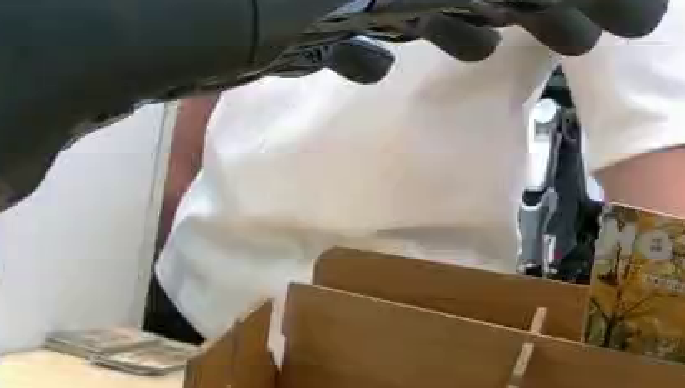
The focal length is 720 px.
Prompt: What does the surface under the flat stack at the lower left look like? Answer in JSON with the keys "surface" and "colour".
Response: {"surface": "flat tabletop", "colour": "light beige"}

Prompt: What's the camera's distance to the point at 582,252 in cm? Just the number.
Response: 218.0

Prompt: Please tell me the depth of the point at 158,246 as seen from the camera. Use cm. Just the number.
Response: 77.3

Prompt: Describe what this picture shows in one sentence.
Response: A black robotic hand reaches across the top of the view, above a brown divided organizer with a printed booklet or magazine standing at its right, while a person in a white top is behind it.

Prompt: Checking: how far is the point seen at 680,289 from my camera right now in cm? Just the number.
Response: 20.7

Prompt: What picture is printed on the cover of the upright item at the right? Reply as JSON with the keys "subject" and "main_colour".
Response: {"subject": "trees", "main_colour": "yellow"}

